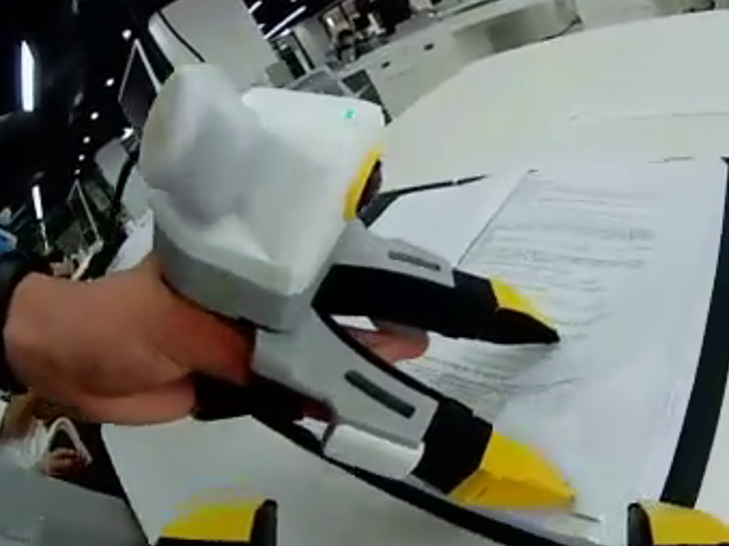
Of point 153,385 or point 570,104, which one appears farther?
point 570,104

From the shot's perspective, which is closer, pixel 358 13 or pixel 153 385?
pixel 153 385

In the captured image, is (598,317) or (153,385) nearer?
(153,385)

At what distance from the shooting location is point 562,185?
34.6 cm

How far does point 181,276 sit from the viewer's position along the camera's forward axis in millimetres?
146

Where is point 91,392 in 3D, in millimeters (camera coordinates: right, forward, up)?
(-117, 162, -46)

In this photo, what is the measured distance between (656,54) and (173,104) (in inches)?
27.80

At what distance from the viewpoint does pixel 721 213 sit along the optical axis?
22.4 cm

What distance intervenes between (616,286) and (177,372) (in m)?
0.226

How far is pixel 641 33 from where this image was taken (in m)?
0.663

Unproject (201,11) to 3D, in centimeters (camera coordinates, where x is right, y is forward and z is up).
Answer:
(-182.3, 402.1, 274.9)

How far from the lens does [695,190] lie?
9.97 inches

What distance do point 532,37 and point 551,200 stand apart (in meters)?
3.500

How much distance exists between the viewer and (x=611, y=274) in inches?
9.39

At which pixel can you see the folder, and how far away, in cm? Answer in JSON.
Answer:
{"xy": [715, 327], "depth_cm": 17.6}

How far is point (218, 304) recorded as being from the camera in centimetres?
14.8

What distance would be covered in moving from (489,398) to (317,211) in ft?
0.461

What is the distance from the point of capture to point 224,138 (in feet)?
0.384
